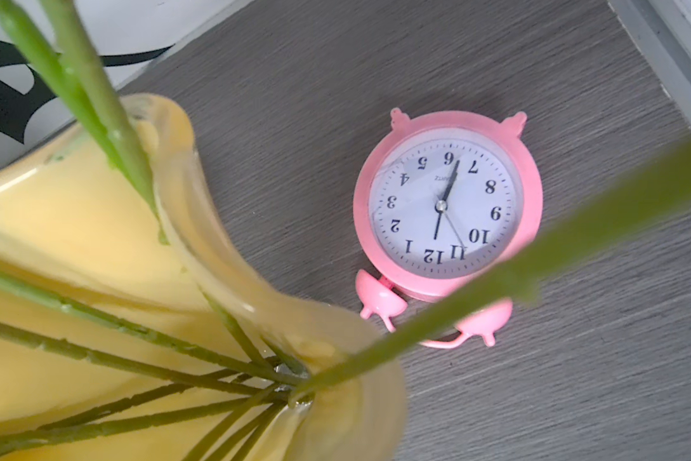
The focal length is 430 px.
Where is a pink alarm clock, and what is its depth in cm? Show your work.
Location: (447, 204)
Edge pixels: (354, 220), (540, 220)
Size in the image = 540 - 354 = 186 px
Real size ≈ 10.3 cm
Distance from the camera = focal length × real size / size in the image = 430 × 10.3 / 186 = 23.8 cm
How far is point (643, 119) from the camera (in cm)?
25.6
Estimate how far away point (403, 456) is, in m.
0.274
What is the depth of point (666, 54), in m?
0.301
